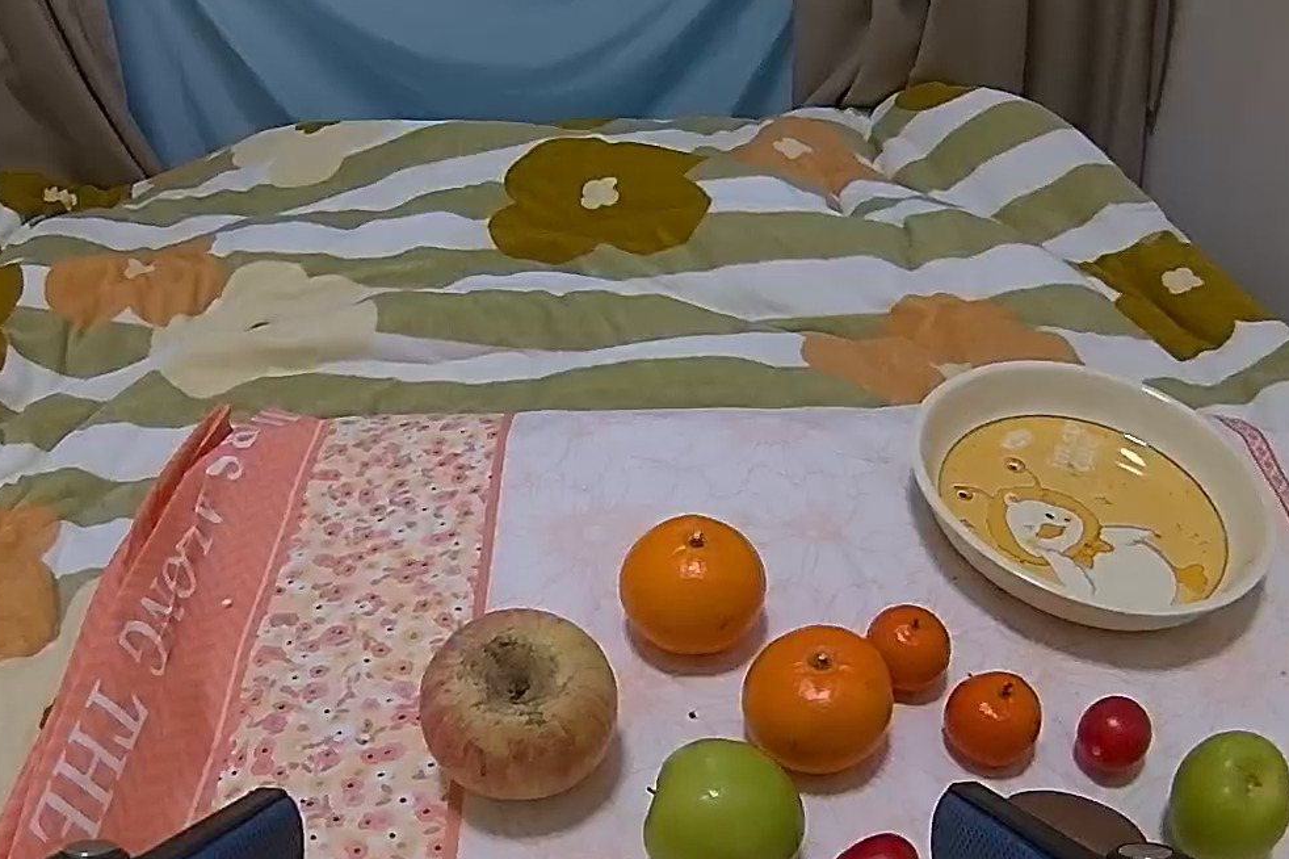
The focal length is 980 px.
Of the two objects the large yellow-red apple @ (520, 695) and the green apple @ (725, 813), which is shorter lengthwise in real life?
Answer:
green apple
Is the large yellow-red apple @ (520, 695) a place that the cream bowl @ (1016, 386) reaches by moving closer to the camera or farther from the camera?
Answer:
closer
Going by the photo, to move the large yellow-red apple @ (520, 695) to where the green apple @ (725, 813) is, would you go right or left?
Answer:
right
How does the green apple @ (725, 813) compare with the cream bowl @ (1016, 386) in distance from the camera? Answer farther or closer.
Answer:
closer
